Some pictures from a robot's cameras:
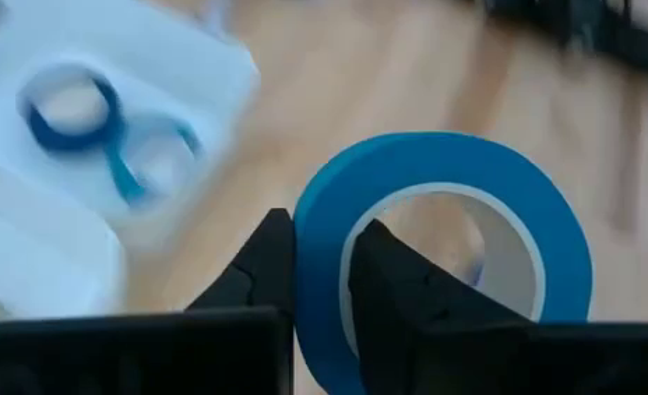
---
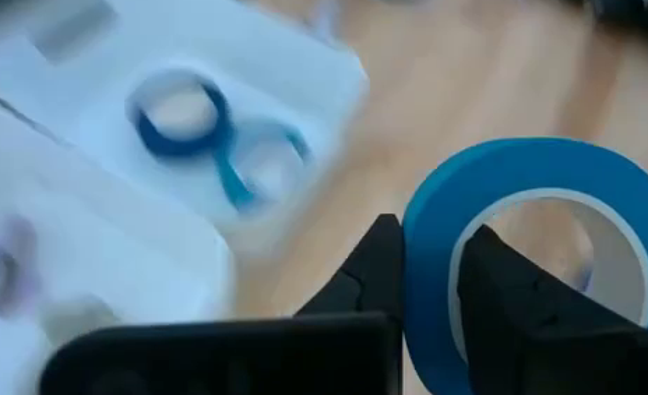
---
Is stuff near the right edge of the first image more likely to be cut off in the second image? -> yes
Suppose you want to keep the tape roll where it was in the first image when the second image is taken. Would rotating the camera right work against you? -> no
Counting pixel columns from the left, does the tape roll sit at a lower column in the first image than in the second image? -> yes
